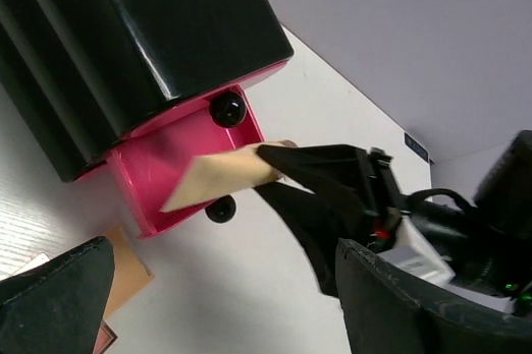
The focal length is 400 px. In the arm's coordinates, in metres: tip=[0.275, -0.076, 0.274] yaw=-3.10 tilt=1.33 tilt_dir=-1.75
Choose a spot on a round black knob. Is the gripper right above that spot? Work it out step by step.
Round black knob: at (227, 109)
Going straight down, the gripper lands at: (23, 304)
Gap right in the picture: about 0.083 m
Gap up in the picture: about 0.147 m
Picture right, in the arm's axes = (cos(yaw), sin(yaw)) = (cos(-3.10), sin(-3.10)) = (-0.999, -0.042)
Picture up, in the arm's axes = (-sin(yaw), cos(yaw)) = (0.042, -0.999)
Move = gap right * picture right + gap up * picture up = 0.083 * (-0.999, -0.042) + 0.147 * (0.042, -0.999) = (-0.077, -0.150) m
Goal = tip + move = (0.275, -0.076) + (-0.077, -0.150) = (0.198, -0.226) m
Distance to move = sqrt((-0.077)^2 + (-0.150)^2) = 0.169 m
Lined up (within 0.02 m)? 0.169 >= 0.02, so no
